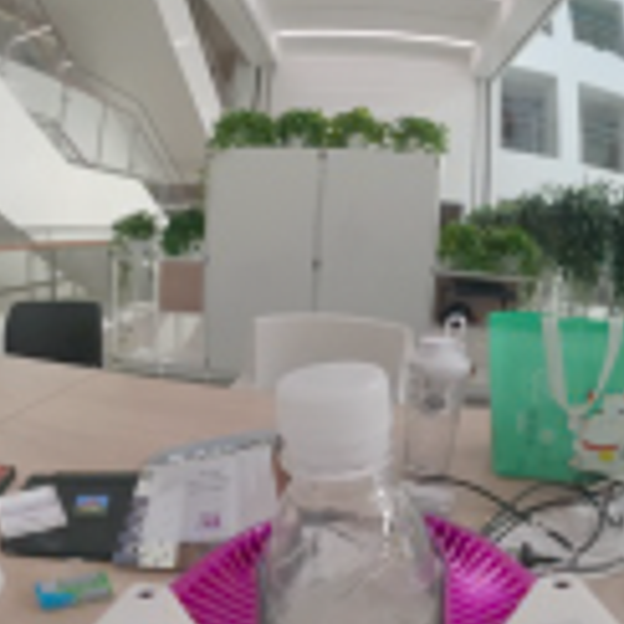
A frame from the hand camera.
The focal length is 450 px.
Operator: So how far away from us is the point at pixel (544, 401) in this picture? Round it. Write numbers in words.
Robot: Fifty-five centimetres.
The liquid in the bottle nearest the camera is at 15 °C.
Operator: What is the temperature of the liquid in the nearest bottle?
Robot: 15 °C
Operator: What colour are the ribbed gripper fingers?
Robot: Magenta
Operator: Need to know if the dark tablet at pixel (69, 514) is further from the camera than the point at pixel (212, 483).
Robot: No.
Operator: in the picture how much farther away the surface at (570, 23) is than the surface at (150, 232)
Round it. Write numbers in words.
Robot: Two hundred one centimetres.
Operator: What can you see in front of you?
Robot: A clear bottle held up close by a gripper over a cluttered wooden table, with a bag, cables, chairs, and a cabinet topped with plants in a bright indoor space.
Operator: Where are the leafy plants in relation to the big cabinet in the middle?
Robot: A row of them is on top of the cabinet, with more on either side of it.
